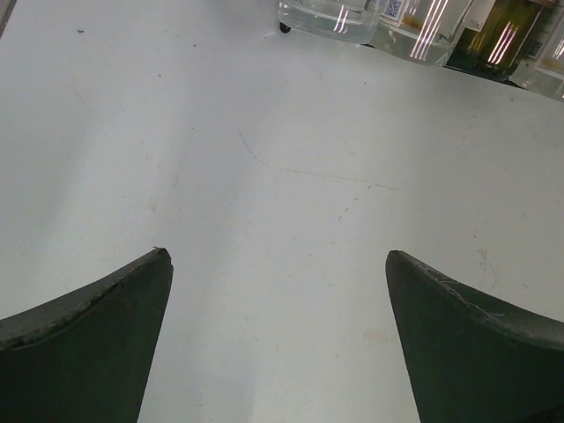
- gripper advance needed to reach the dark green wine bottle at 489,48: 282 millimeters
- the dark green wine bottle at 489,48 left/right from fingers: Right: 211 millimeters
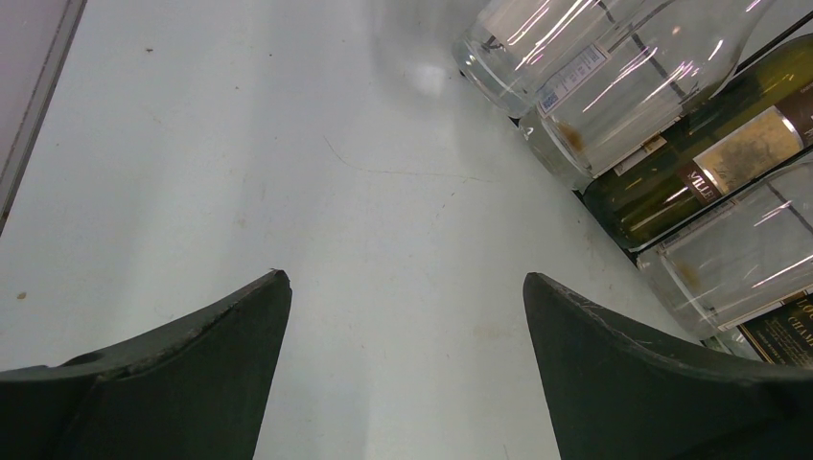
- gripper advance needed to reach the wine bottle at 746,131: 167 millimeters
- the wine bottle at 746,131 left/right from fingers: Right: 254 millimeters
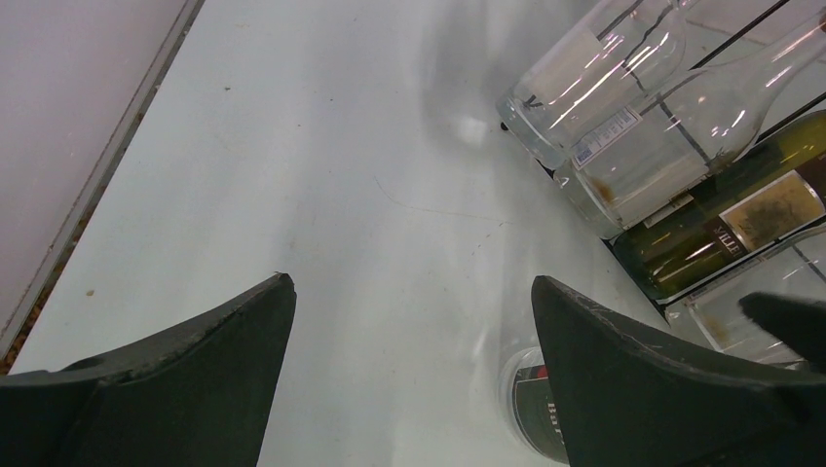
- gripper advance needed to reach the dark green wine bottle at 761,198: 151 millimeters
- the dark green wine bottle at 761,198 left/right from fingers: Right: 281 millimeters
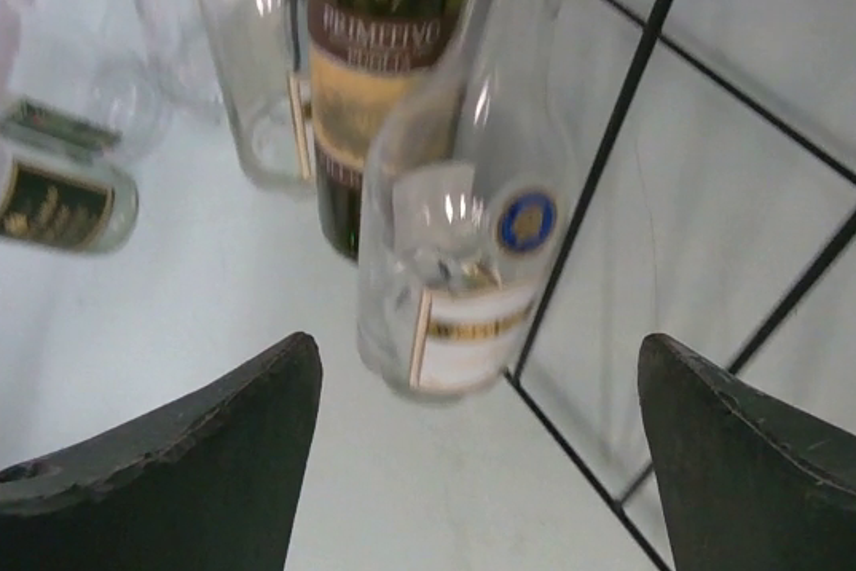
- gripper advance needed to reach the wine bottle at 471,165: 111 millimeters
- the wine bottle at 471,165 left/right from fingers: Left: 2 millimeters
